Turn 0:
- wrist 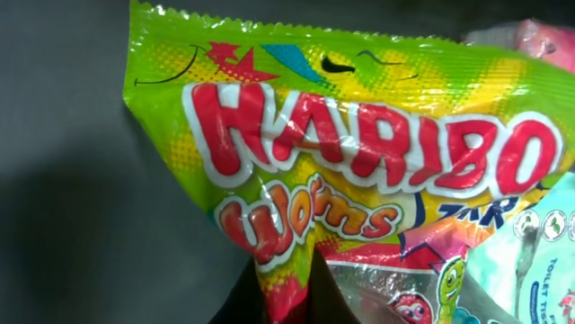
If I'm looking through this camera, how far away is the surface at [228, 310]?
Maybe 5.9 cm.
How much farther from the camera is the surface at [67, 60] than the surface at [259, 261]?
The surface at [67, 60] is farther by 2.6 cm.
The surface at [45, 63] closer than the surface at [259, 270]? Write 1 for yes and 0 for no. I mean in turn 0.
0
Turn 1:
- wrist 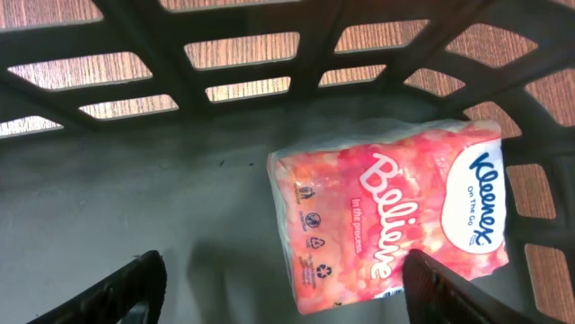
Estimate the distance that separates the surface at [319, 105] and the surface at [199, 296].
I get 8.9 cm.
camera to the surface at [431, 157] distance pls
Looks like 9.9 cm.
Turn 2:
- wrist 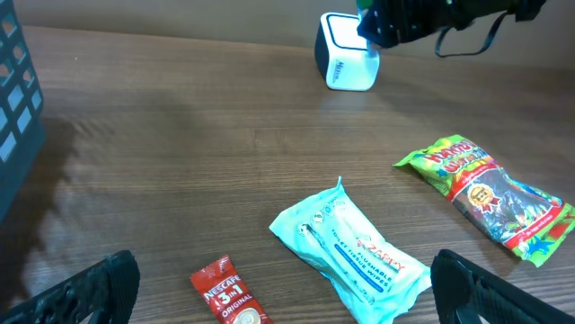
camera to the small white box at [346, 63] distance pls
46.4 cm from the camera.
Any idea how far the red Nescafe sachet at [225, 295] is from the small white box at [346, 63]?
The distance is about 38.3 cm.
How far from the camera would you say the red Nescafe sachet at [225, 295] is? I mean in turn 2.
I'd say 21.4 cm.
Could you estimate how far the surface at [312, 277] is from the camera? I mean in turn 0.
It's roughly 7.3 cm from the lens.
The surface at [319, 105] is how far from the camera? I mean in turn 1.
About 12.1 cm.
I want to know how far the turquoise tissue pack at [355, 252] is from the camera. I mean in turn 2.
24.1 cm.
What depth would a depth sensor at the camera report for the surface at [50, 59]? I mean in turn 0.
Around 9.3 cm.
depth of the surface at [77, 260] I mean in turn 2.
That's 22.6 cm.
